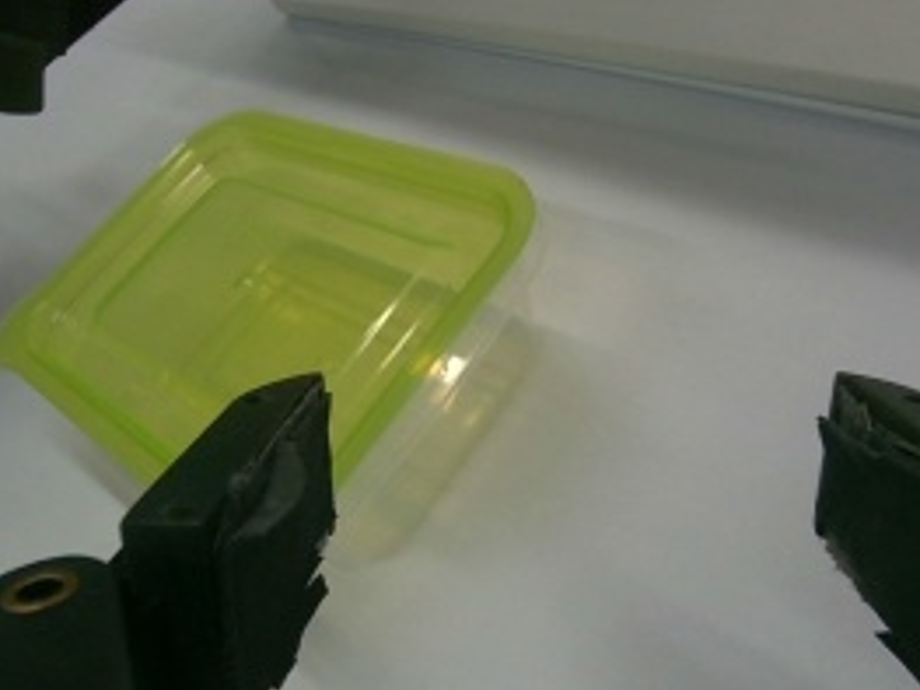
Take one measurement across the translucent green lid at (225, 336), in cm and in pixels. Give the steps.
Actual size ~ 10.9 cm
Endpoints: (126, 461), (382, 141)
Size in the image = sqrt((382 - 126)**2 + (461 - 141)**2) = 410 px
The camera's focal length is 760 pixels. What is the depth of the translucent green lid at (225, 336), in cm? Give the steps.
Distance from the camera = focal length * actual size / size in the image = 760 * 10.9 / 410 = 20.2 cm
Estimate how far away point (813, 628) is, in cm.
15.6
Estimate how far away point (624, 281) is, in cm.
22.5
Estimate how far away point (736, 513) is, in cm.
17.5
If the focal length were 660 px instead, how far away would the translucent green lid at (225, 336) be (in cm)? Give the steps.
Distance from the camera = focal length * actual size / size in the image = 660 * 10.9 / 410 = 17.5 cm
